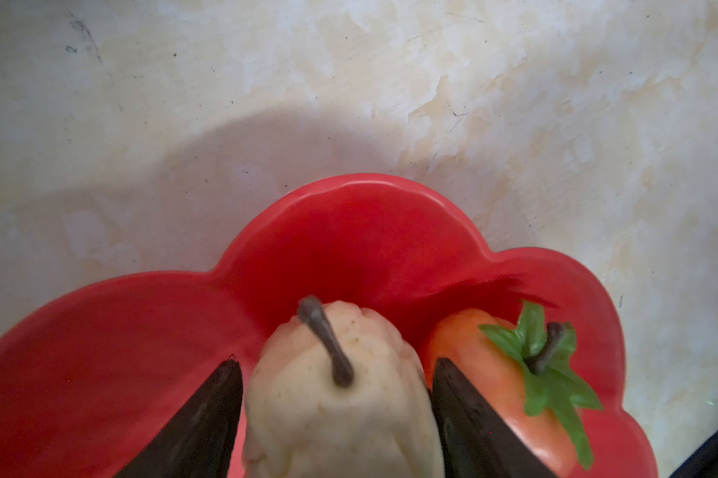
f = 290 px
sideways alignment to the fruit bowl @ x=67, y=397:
Left by 2.8 in.
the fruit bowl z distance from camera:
3.1 in.
